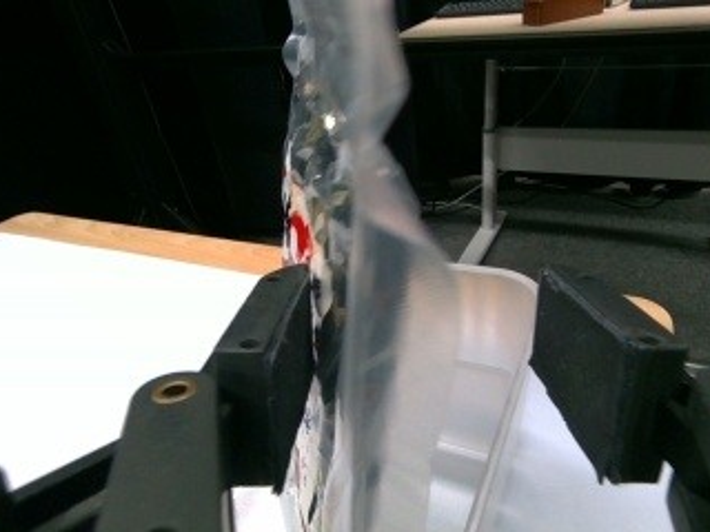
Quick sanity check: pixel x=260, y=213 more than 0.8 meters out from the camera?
yes

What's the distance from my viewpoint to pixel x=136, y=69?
Approximately 1.38 meters.

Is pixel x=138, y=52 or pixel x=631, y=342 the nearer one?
Pixel x=631, y=342 is the nearer one.

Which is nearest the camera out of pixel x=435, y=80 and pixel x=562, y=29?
The closer one is pixel x=562, y=29.

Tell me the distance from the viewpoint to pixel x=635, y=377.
Pixel x=635, y=377 sits about 0.07 meters away.

